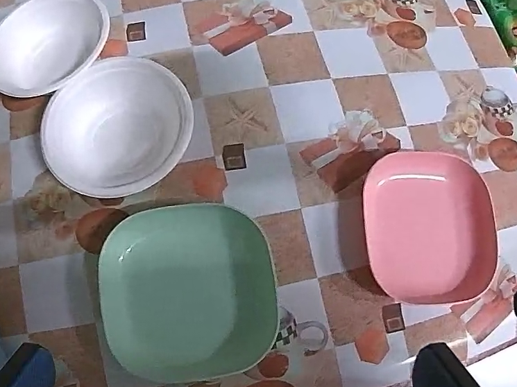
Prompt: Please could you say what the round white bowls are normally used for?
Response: Holding or serving food

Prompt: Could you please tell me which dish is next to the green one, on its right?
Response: The pink dish

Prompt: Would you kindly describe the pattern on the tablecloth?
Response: It has brown and white checks decorated with printed flowers, starfish and other pictures.

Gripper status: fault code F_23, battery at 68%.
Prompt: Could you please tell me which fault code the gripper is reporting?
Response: The gripper is reporting fault code F_23.

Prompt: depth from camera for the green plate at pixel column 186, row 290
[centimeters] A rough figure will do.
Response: about 36cm

